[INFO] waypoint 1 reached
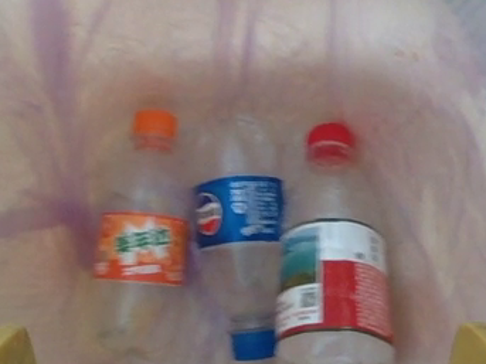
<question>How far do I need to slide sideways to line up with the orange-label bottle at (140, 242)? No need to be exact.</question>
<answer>6 cm left</answer>
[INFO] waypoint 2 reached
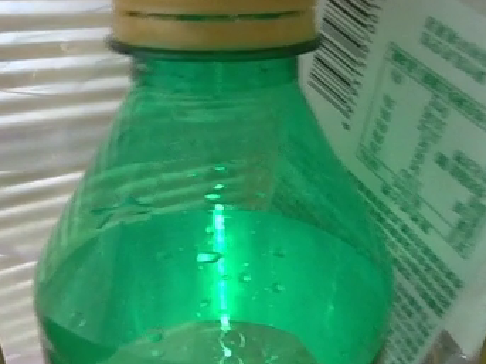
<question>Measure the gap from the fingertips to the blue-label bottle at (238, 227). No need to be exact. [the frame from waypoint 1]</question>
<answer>Approx. 25 cm</answer>
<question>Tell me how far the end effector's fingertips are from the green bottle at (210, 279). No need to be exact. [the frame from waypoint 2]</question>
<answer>Approx. 2 cm</answer>
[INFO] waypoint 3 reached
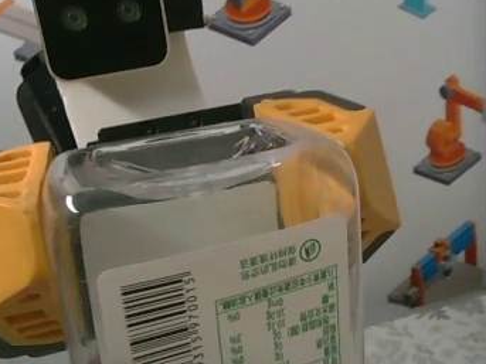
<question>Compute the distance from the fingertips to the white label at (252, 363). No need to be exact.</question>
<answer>Approx. 2 cm</answer>
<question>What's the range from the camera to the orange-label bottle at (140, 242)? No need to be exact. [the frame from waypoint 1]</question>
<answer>Approx. 34 cm</answer>
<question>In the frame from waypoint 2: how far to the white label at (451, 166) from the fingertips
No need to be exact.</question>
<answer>Approx. 5 cm</answer>
